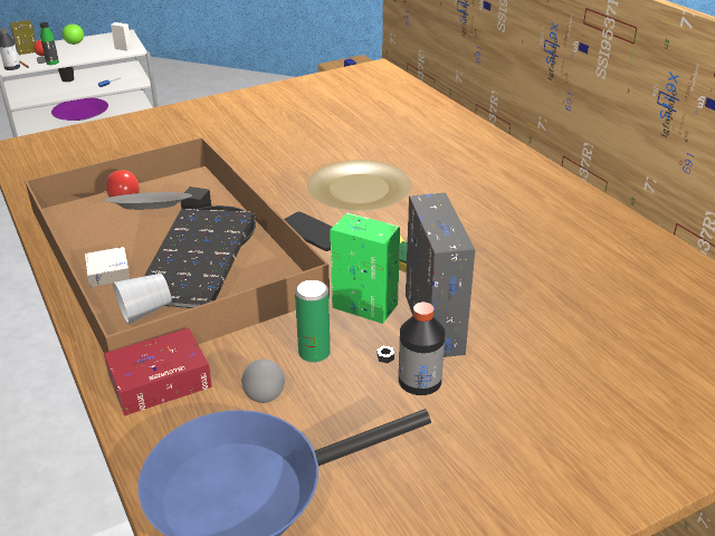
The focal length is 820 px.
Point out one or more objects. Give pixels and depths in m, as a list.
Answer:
- plate (359, 185): 1.827 m
- ball (263, 381): 1.231 m
- bottle (421, 352): 1.235 m
- cup (141, 296): 1.379 m

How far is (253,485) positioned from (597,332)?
646 millimetres

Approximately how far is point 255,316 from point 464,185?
0.64 m

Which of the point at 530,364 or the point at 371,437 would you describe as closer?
the point at 371,437

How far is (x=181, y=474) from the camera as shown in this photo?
1.15 m

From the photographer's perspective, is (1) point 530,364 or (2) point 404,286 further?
(2) point 404,286

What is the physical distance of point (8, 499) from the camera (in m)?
2.24

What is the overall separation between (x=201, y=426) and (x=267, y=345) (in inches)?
9.27

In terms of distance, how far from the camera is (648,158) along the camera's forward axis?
1.66 metres

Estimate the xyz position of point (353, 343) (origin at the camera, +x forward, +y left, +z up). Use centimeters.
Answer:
(138.8, 0.7, -12.7)

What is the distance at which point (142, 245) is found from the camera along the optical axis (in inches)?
64.40

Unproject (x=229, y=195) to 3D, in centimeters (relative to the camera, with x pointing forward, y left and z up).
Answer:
(179.6, 28.0, 15.8)

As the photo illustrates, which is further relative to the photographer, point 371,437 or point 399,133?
point 399,133

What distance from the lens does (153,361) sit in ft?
4.19

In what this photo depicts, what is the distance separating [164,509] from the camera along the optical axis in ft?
3.60

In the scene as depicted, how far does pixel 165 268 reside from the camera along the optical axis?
59.14 inches

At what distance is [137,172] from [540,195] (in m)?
0.89

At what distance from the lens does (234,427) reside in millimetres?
1194
